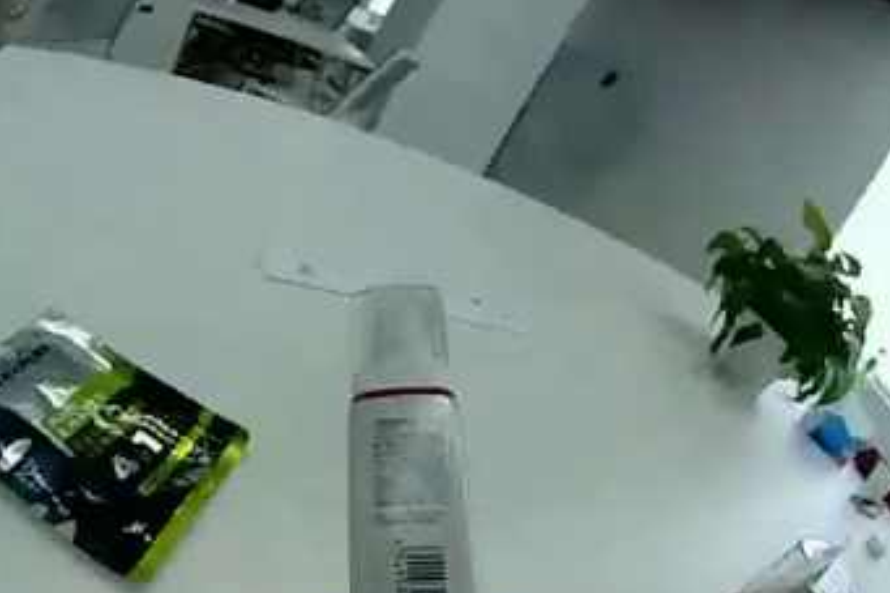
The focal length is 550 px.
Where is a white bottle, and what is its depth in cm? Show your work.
Pixel: (408, 508)
Edges: (347, 517), (467, 510)
Span in pixels = √((467 − 347)² + (517 − 510)²) = 120 px
Actual span ≈ 2.7 cm
Distance = focal length × actual span ÷ span in pixels = 550 × 2.7 ÷ 120 = 12.4 cm
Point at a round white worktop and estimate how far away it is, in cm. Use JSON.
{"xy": [95, 194], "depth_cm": 42.4}
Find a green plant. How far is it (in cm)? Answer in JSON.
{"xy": [792, 301], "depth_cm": 77.2}
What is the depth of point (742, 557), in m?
0.468
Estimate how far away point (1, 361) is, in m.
0.251
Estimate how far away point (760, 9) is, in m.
2.111
